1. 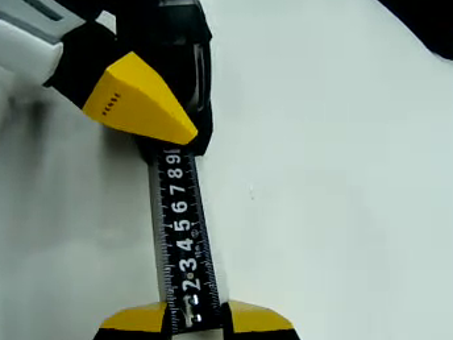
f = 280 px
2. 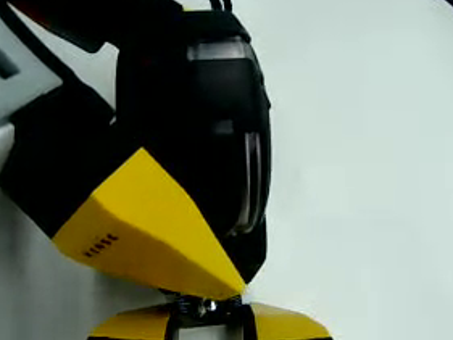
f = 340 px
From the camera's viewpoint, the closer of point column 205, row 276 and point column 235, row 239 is point column 205, row 276.
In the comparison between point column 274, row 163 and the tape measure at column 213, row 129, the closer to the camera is the tape measure at column 213, row 129.
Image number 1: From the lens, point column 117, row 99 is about 4.1 inches away.
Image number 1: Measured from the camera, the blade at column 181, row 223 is 5.1 inches away.
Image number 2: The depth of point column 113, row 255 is 2.8 inches.
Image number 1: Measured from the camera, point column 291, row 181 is 6.4 inches away.
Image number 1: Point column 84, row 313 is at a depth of 4.4 inches.
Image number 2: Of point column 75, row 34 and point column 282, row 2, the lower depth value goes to point column 75, row 34.
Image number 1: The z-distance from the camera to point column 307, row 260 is 5.5 inches.
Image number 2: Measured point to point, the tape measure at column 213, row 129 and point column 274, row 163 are 3.6 inches apart.
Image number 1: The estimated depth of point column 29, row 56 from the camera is 3.2 inches.
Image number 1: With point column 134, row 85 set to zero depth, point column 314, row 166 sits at 2.7 inches.
